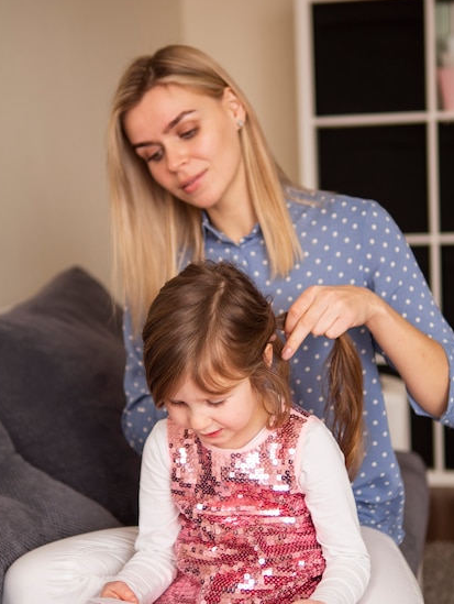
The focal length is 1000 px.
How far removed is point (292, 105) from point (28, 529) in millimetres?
2776

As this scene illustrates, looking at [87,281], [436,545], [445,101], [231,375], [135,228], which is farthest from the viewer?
[445,101]

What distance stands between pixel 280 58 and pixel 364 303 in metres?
2.68

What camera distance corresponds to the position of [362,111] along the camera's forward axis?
354 centimetres

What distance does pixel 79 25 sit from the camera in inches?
117

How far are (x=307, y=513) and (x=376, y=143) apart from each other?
235 cm

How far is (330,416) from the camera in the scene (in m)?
1.64

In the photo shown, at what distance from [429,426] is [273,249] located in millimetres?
2054

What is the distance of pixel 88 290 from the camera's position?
8.04ft

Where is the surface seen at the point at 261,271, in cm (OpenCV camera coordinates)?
(6, -5, 177)

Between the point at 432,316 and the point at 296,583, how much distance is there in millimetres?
540

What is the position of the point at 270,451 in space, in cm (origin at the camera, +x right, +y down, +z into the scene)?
(6, 21, 140)

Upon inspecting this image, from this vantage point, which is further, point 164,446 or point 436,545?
point 436,545

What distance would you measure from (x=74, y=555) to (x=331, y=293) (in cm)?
53

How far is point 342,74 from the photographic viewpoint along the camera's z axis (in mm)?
3523

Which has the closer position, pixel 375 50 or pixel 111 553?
pixel 111 553

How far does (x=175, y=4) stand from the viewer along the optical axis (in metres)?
3.89

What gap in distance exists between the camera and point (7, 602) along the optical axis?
4.57 feet

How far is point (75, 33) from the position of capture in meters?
2.93

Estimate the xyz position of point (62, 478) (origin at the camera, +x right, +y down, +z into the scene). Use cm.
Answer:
(-31, 33, 186)

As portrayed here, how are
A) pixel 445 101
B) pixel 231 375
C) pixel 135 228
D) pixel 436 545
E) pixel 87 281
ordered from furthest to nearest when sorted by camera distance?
1. pixel 445 101
2. pixel 436 545
3. pixel 87 281
4. pixel 135 228
5. pixel 231 375

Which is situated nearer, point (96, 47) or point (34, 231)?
point (34, 231)

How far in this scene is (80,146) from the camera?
299 centimetres
